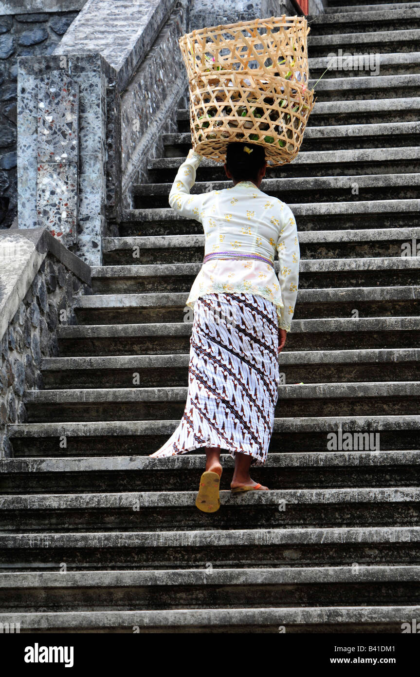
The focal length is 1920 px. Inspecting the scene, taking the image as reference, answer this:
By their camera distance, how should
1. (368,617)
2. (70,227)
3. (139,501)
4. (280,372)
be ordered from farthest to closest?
1. (70,227)
2. (280,372)
3. (139,501)
4. (368,617)

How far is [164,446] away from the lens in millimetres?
7922

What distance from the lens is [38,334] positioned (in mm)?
9953

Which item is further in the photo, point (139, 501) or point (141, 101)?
point (141, 101)

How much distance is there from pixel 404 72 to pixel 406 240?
4486 mm

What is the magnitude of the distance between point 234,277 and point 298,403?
4.13 feet

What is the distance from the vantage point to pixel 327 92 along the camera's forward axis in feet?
47.8

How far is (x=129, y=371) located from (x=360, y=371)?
122 centimetres

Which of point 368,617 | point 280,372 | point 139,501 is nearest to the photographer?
point 368,617

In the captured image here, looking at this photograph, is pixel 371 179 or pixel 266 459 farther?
pixel 371 179

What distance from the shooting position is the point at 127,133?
12.7 m

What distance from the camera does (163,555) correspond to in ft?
24.8

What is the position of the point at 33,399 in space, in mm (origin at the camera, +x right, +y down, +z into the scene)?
(-878, 301, 9562)

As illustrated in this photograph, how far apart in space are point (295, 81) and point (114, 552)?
2128 mm

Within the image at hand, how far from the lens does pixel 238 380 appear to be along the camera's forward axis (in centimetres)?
787

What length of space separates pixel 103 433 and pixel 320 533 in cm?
181

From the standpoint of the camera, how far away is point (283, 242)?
320 inches

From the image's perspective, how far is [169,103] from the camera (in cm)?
1455

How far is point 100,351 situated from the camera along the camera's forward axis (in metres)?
10.3

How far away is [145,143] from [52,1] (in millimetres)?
2707

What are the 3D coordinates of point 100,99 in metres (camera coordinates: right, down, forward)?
(-0.66, -1.44, 11.55)

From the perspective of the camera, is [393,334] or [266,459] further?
[393,334]
